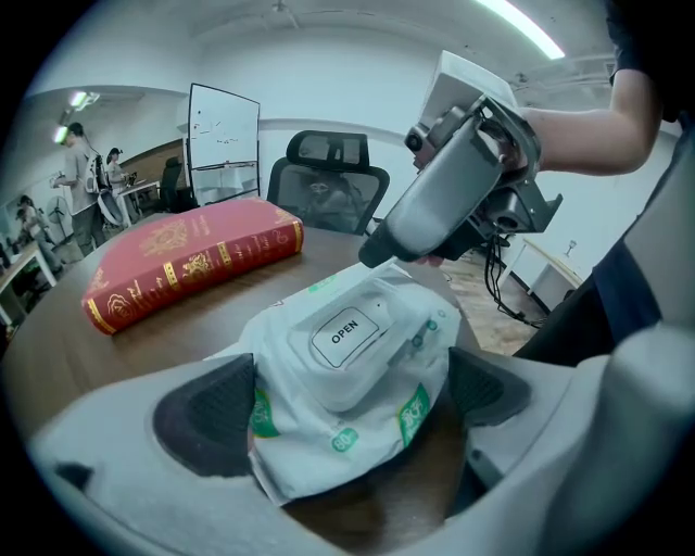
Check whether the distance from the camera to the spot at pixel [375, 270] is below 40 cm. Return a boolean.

True

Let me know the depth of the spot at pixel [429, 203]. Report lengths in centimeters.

About 7.6 cm

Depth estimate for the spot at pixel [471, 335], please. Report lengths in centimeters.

About 16.2 cm

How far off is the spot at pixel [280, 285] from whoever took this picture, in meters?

About 0.181 m

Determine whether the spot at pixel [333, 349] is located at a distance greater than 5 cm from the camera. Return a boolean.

True

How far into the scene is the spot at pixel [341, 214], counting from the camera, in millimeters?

About 624 mm

